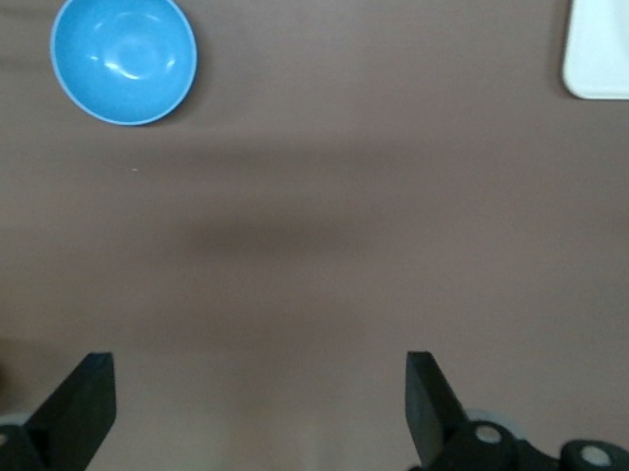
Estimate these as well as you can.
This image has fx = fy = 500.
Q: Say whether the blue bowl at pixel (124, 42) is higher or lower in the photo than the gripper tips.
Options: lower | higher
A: higher
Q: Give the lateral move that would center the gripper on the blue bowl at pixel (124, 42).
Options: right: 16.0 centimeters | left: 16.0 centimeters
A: left: 16.0 centimeters
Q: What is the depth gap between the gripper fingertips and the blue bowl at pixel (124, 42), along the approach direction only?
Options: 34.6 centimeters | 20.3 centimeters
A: 34.6 centimeters
